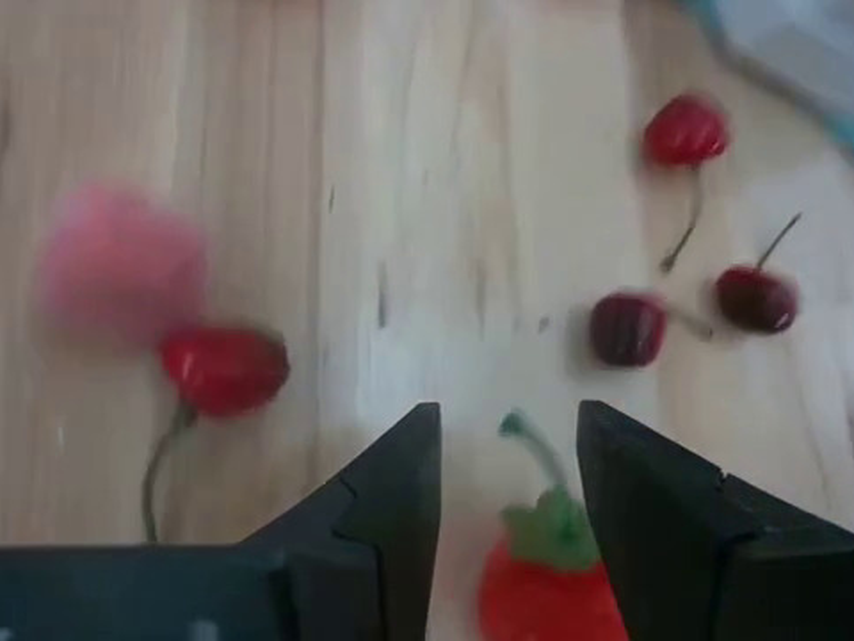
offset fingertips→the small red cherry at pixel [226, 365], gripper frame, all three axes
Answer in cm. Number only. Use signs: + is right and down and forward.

-5.6, -0.8, 0.8

